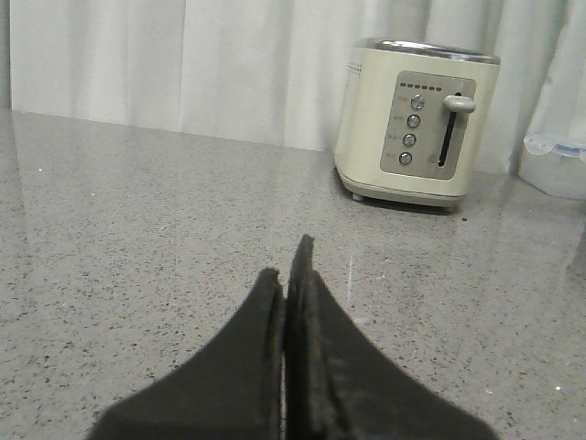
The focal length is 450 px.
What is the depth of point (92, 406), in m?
0.209
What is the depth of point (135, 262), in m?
0.336
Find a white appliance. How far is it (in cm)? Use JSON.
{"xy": [417, 96], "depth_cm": 47.3}
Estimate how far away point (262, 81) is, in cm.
73.4
